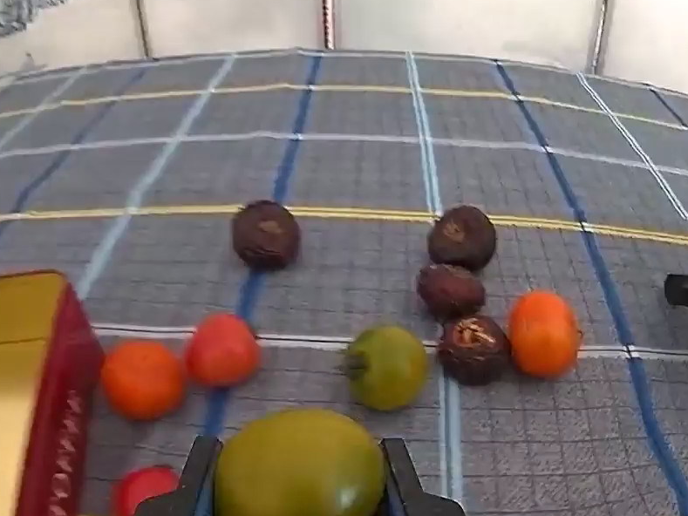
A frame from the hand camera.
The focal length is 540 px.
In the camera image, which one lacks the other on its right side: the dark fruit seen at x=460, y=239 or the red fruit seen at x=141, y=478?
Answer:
the dark fruit
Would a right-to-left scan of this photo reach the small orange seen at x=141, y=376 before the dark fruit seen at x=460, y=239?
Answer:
no
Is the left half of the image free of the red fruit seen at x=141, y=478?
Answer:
no
